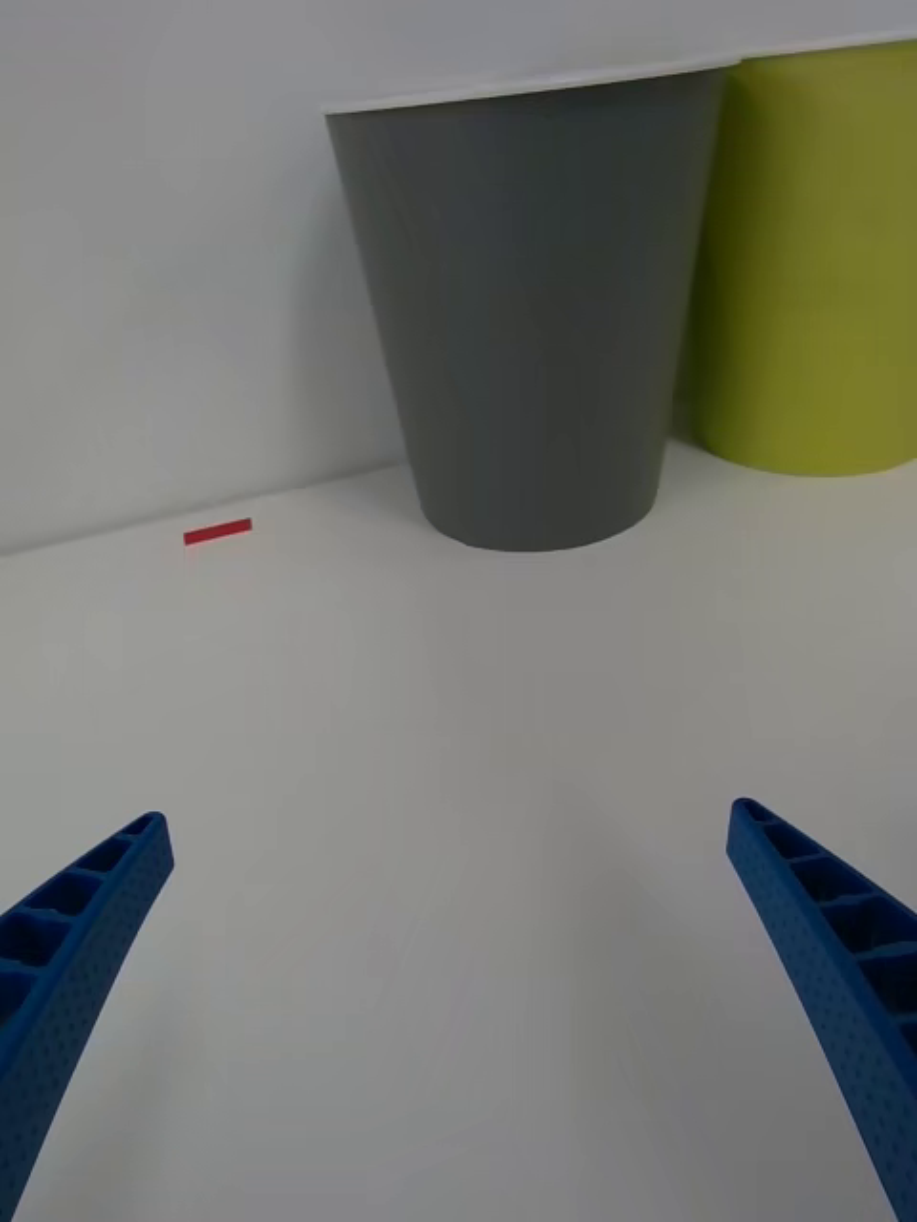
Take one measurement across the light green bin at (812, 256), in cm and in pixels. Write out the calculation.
Real size: about 22.6 cm
Edges: (795, 56), (795, 474)
Size in the image = 474 - 56 = 418 px
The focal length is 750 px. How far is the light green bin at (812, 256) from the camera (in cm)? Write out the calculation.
Distance = focal length * real size / size in the image = 750 * 22.6 / 418 = 40.6 cm
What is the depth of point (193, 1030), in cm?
22.8
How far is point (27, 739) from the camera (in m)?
0.35
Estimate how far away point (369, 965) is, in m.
0.24
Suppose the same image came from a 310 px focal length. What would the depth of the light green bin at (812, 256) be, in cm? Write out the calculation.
Distance = focal length * real size / size in the image = 310 * 22.6 / 418 = 16.8 cm
